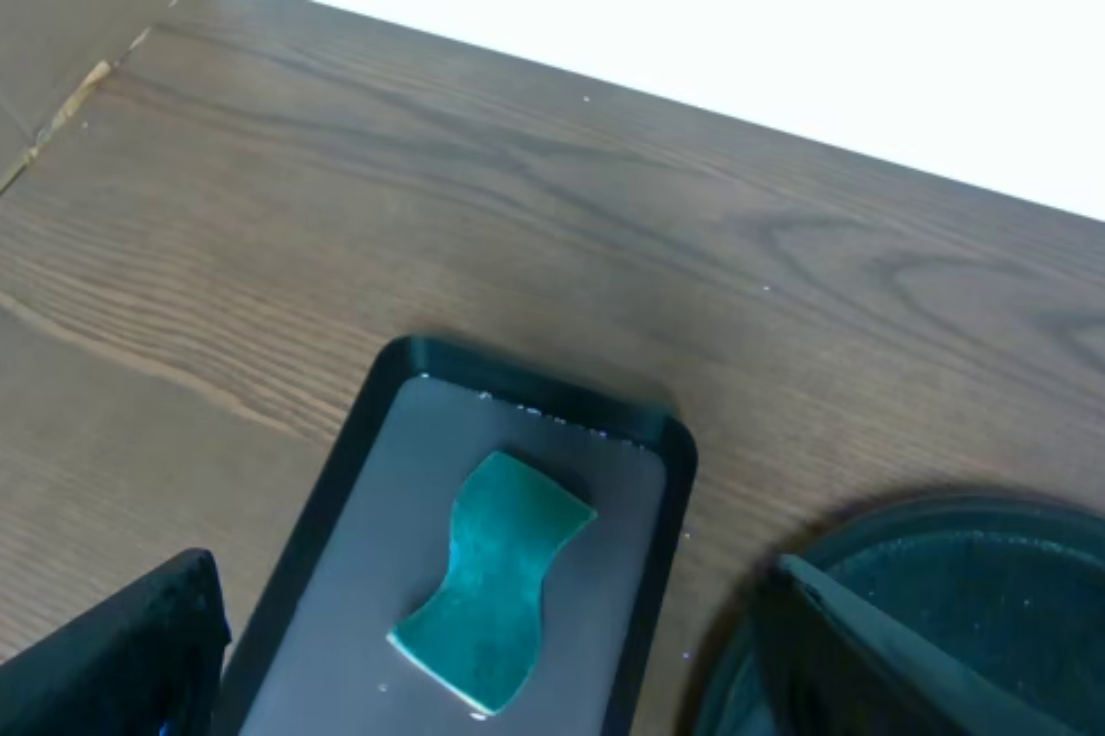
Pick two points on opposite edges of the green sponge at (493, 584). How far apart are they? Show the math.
True span ≈ 11.4 cm
Edge pixels: (444, 684), (546, 479)
Apparent span = √((546 - 444)² + (684 - 479)²) = 229 px
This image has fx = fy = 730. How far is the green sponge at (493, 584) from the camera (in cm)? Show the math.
Distance from the camera = focal length × true span / apparent span = 730 × 11.4 / 229 = 36.3 cm
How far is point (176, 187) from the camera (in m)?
0.535
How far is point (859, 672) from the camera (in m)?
0.071
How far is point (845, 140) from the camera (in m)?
0.536
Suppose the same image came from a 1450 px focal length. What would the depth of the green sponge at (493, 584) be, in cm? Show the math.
Distance from the camera = focal length × true span / apparent span = 1450 × 11.4 / 229 = 72.2 cm
